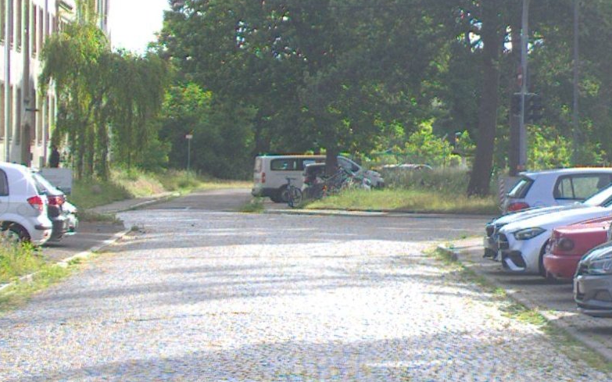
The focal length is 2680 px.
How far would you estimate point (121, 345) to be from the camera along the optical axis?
72.2 ft

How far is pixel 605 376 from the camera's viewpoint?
804 inches

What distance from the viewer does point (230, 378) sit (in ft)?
61.1

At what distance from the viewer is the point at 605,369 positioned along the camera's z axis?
21.2 meters

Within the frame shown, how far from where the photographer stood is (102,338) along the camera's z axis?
22.9 metres

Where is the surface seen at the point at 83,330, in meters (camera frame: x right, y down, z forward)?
(-1.99, 1.23, 24.05)

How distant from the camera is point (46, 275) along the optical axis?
34210 millimetres

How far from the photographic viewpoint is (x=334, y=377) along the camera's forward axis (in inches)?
744

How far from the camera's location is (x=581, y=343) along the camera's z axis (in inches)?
952

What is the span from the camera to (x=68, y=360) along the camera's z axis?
66.4 ft
